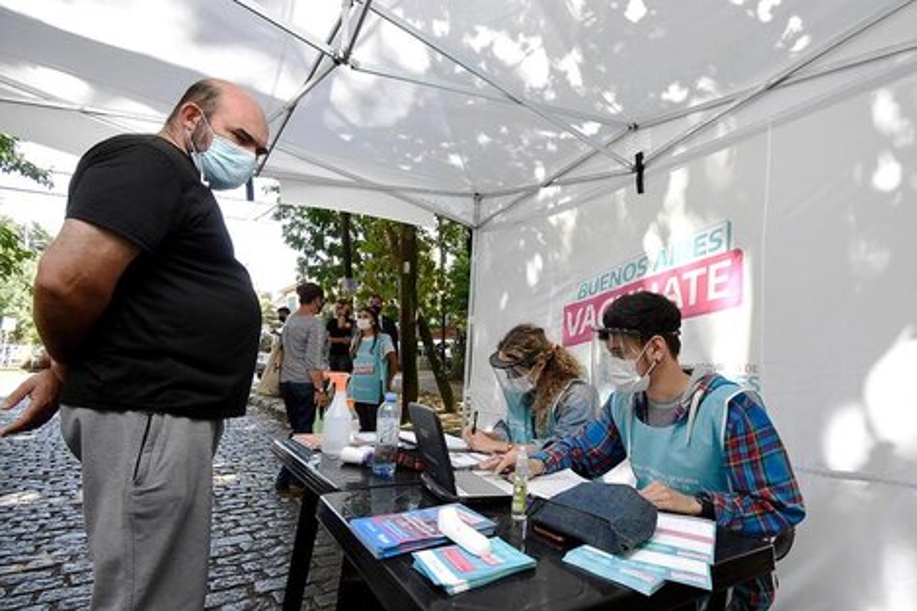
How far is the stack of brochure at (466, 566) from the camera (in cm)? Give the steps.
Endpoints: (421, 575), (525, 553)
True size ≈ 19.7 cm
Size in pixels = sqrt((525 - 421)^2 + (575 - 553)^2) = 106 px
Focal length ≈ 530 px
Distance = focal length * true size / size in pixels = 530 * 19.7 / 106 = 98.5 cm
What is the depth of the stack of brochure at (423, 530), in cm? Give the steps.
Endpoints: (360, 541), (492, 521)
True size ≈ 29.3 cm
Size in pixels = sqrt((492 - 360)^2 + (541 - 521)^2) = 134 px
Distance = focal length * true size / size in pixels = 530 * 29.3 / 134 = 115.9 cm
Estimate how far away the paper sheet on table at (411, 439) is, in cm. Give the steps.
Endpoints: (399, 433), (468, 445)
True size ≈ 31.1 cm
Size in pixels = sqrt((468 - 399)^2 + (445 - 433)^2) = 70 px
Distance = focal length * true size / size in pixels = 530 * 31.1 / 70 = 235.5 cm
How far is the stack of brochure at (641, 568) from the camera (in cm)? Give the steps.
Endpoints: (562, 558), (714, 557)
True size ≈ 30.6 cm
Size in pixels = sqrt((714 - 562)^2 + (558 - 557)^2) = 152 px
Distance = focal length * true size / size in pixels = 530 * 30.6 / 152 = 106.7 cm
